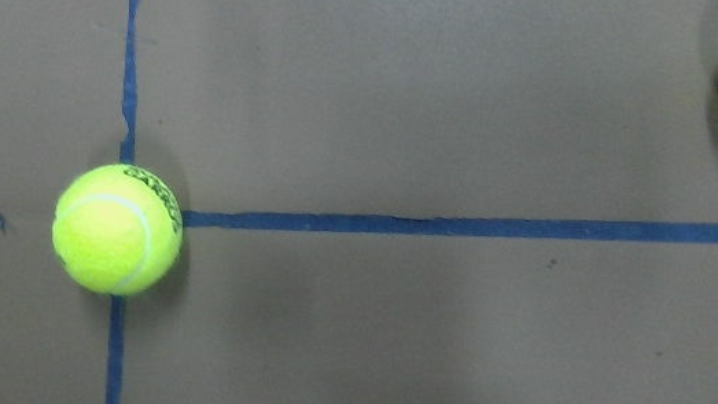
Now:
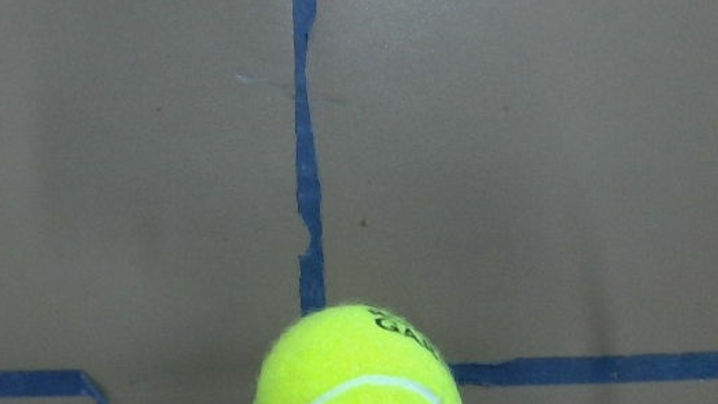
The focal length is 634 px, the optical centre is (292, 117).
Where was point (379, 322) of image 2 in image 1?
[126, 171]
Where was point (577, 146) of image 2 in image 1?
[302, 75]
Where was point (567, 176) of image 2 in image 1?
[293, 95]
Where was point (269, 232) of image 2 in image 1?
[104, 126]
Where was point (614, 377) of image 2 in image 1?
[307, 227]
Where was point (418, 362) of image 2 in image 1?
[135, 191]
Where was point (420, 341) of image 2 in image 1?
[150, 183]
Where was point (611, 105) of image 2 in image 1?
[328, 47]
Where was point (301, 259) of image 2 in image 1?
[121, 143]
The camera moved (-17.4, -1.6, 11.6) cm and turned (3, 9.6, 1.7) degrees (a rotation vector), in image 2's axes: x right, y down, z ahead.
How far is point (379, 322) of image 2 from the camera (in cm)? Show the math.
Match in image 1: (126, 171)
Lens distortion: small
With the camera's turn undone = (126, 171) rotated by (-3, -9.6, -1.7) degrees = (7, 216)
Parallax in x = 7 - 379 = -372 px
Pixels from centre = 7 - 292 = -285 px
Depth = (focal length * move right - pixels from centre * move ahead) / parallax = (634 * (-17.4) - (-285) * 11.6) / (-372) = (-11031.6 - (-3306)) / (-372) = -7725.6 / (-372) = 20.8 cm
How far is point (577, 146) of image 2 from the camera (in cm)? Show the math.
Match in image 1: (302, 75)
Lens distortion: small
With the camera's turn undone = (302, 75) rotated by (-3, -9.6, -1.7) degrees = (194, 109)
Parallax in x = 194 - 577 = -383 px
Pixels from centre = 194 - 292 = -98 px
Depth = (focal length * move right - pixels from centre * move ahead) / parallax = (634 * (-17.4) - (-98) * 11.6) / (-383) = (-11031.6 - (-1136.8)) / (-383) = -9894.8 / (-383) = 25.8 cm
